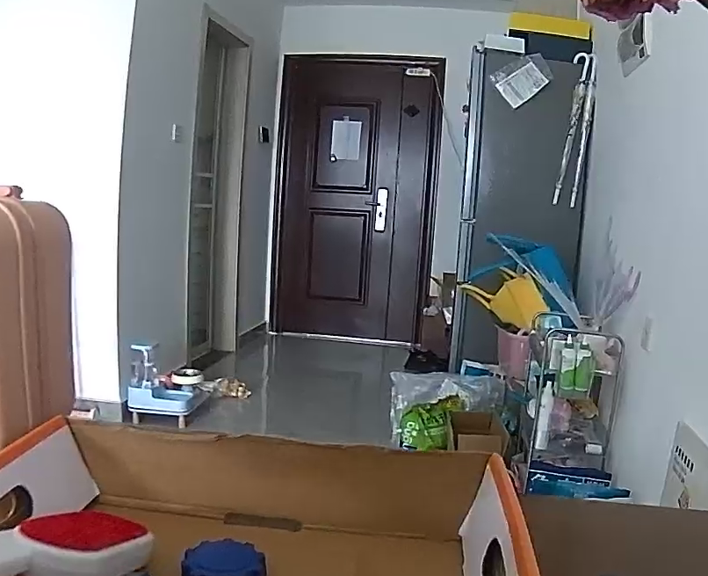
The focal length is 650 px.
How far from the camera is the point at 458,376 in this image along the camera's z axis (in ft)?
9.198

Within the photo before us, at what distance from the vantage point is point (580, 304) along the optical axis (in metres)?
2.713

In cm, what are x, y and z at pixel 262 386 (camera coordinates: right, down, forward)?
(-50.4, 53.2, 354.3)

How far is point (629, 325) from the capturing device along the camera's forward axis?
191.0 centimetres

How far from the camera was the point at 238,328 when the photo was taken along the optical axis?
4186mm

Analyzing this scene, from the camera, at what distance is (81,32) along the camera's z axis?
264.7 cm

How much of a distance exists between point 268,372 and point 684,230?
281.2 centimetres

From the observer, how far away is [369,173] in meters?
4.719

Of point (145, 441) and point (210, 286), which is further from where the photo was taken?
point (210, 286)

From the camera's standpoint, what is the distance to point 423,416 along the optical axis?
2.506 m

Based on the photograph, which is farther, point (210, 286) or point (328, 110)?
point (328, 110)

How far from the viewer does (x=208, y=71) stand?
12.340 ft

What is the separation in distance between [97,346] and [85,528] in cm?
267.3

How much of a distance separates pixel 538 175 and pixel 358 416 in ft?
4.745

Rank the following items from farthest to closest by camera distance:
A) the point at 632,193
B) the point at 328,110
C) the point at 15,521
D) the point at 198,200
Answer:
the point at 328,110 > the point at 198,200 > the point at 632,193 > the point at 15,521

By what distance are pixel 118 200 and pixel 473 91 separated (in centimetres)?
163.6

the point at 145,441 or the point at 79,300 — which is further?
the point at 79,300

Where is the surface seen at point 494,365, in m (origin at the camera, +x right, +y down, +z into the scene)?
(0.625, 0.334, 2.849)

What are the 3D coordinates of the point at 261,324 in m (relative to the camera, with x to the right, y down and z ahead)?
(-0.701, 0.271, 4.939)

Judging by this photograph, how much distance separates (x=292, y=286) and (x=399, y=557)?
14.787ft

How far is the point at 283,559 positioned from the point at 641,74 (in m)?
2.054

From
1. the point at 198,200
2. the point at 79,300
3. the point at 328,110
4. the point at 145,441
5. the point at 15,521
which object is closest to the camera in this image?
the point at 15,521

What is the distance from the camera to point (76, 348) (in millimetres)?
2822
